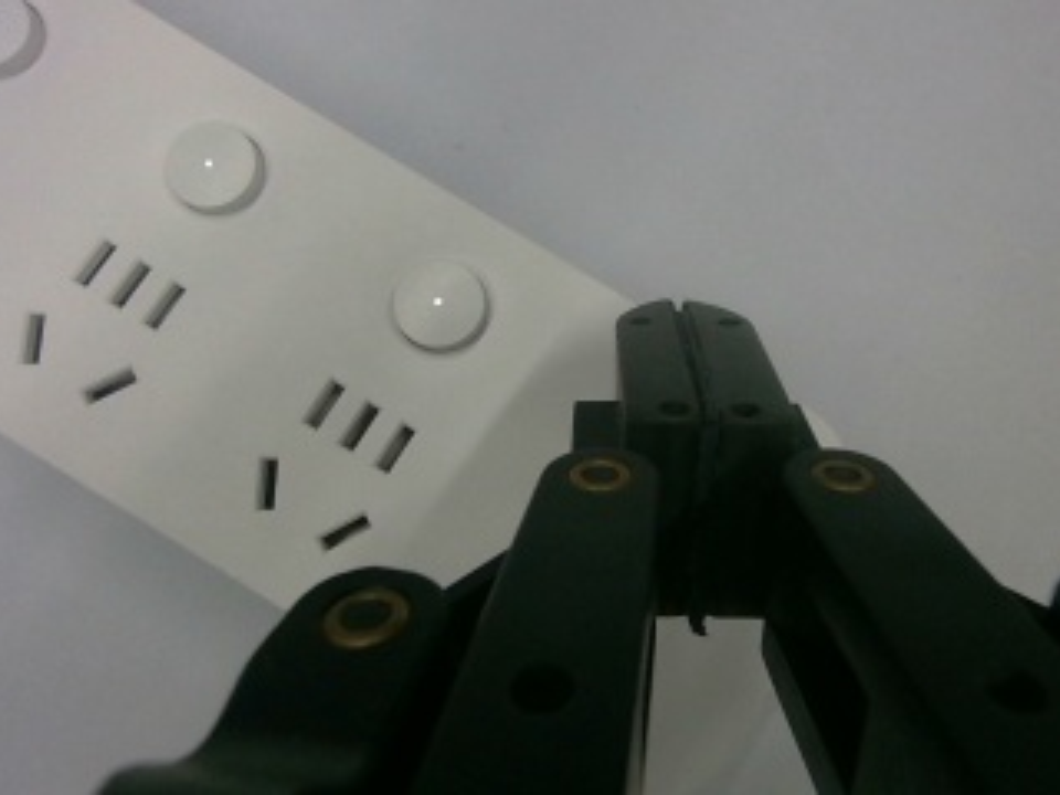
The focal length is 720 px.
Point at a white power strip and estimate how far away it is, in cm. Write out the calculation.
Position in the image: (173, 379)
Opposite edges: (95, 488), (319, 116)
Apparent size = sqrt((319 - 95)^2 + (488 - 116)^2) = 434 px
Physical size ≈ 6.7 cm
Depth = focal length * physical size / apparent size = 720 * 6.7 / 434 = 11.1 cm
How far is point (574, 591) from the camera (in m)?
0.06
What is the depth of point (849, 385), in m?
0.15
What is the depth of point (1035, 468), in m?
0.15
